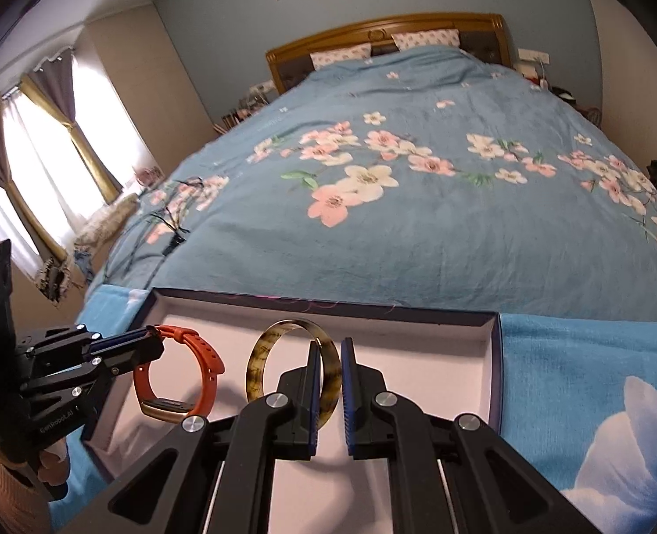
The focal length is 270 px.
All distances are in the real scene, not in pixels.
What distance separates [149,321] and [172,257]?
0.952 feet

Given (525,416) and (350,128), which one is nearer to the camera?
(525,416)

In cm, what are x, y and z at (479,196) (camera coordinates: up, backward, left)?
(10.3, -33.4, -21.4)

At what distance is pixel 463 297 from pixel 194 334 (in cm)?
26.0

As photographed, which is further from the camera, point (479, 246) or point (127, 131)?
point (127, 131)

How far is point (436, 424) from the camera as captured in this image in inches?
2.68

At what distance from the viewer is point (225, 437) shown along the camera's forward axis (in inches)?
2.57

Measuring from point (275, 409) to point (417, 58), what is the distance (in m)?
1.746

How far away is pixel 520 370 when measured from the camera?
11.6 centimetres

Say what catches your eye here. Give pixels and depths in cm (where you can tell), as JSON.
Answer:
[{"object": "tortoiseshell bangle", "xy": [261, 356]}, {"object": "floral bedspread", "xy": [415, 198], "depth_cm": 35.4}, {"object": "light blue cloth", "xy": [590, 374]}]

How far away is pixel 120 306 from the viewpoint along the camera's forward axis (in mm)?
299

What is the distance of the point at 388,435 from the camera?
0.067m

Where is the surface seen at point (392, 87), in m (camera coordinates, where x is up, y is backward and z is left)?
(0.785, -0.960, -0.273)

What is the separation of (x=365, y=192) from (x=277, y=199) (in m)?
0.141

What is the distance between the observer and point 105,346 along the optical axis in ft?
0.408

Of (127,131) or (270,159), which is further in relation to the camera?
(127,131)

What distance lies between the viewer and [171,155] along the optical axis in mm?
2027

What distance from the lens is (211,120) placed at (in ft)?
7.772
